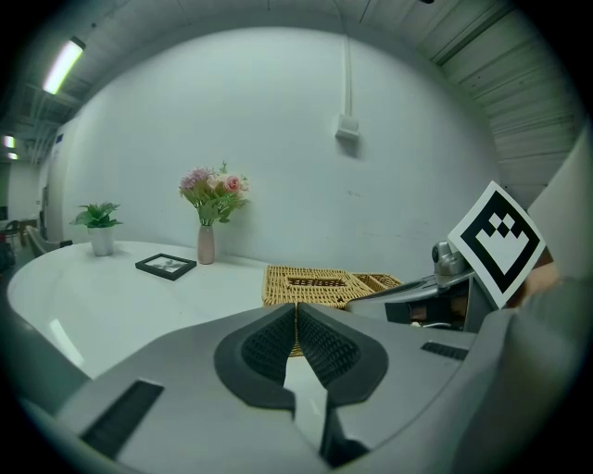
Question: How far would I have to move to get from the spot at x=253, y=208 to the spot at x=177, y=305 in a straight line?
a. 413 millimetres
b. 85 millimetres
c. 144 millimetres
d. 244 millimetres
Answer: a

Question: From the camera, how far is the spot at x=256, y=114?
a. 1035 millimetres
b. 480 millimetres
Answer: b

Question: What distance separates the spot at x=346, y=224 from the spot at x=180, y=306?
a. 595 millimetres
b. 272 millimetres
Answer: a

